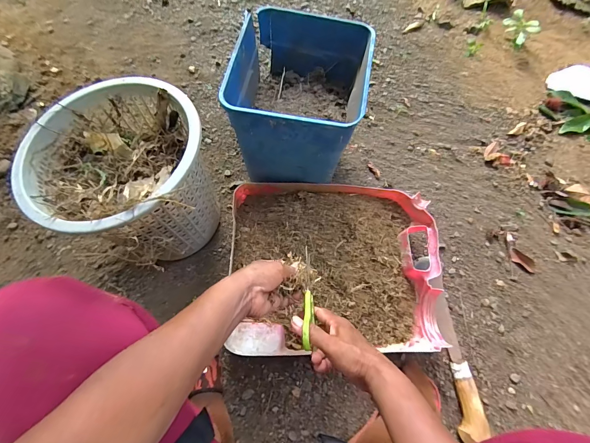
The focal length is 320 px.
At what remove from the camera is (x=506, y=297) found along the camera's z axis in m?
0.727

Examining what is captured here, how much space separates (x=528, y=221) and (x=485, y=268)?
0.197 m

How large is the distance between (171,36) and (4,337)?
1.110 m

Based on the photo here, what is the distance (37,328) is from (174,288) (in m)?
0.425

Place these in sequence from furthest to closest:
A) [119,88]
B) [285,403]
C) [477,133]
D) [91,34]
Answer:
[91,34] > [477,133] > [285,403] > [119,88]

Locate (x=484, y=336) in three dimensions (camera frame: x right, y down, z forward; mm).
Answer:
(409, 249, 682)

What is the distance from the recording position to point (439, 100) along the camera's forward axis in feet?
3.252

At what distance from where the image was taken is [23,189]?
485 millimetres

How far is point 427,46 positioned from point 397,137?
47.0cm

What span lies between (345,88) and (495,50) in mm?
782

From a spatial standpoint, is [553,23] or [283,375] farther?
[553,23]

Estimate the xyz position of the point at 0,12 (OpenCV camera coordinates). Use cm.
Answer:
(-110.0, -78.1, 117.7)

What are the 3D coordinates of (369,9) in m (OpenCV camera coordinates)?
(0.276, -0.785, 1.171)

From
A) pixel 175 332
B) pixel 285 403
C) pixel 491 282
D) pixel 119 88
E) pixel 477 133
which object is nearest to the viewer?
pixel 175 332

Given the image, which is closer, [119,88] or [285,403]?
[119,88]

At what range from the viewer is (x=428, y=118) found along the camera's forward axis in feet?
3.108

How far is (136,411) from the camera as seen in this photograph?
10.00 inches

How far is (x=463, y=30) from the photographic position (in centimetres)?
115.3

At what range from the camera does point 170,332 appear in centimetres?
31.6

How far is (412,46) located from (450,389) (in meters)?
1.061

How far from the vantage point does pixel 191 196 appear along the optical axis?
1.824 ft

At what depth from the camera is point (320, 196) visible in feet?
2.308

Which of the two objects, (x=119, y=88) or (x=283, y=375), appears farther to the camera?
(x=283, y=375)
